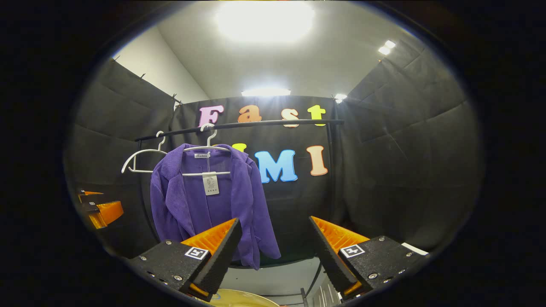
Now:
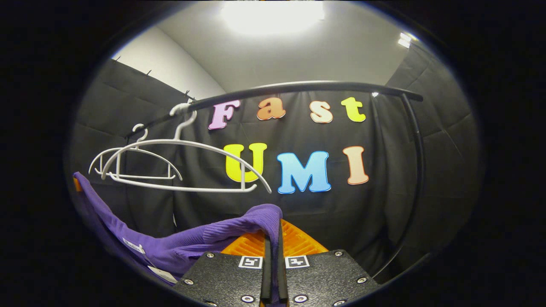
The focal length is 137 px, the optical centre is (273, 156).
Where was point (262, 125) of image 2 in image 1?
[242, 128]
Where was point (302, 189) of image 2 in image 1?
[275, 179]
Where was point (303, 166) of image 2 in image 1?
[275, 161]
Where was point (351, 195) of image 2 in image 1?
[314, 184]
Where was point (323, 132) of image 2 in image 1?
[291, 134]
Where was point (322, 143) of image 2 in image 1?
[290, 143]
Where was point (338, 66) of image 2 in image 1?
[312, 73]
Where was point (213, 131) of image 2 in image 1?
[201, 132]
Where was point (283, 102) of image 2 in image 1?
[259, 109]
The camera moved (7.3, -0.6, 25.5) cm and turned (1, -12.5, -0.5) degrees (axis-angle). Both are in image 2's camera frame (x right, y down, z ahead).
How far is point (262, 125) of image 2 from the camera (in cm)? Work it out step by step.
In image 1: (242, 128)
Lens distortion: too large to triangulate
Depth by eye ≈ 98.6 cm
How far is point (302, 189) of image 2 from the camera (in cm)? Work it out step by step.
In image 1: (275, 179)
Lens distortion: too large to triangulate
Depth by eye ≈ 82.8 cm
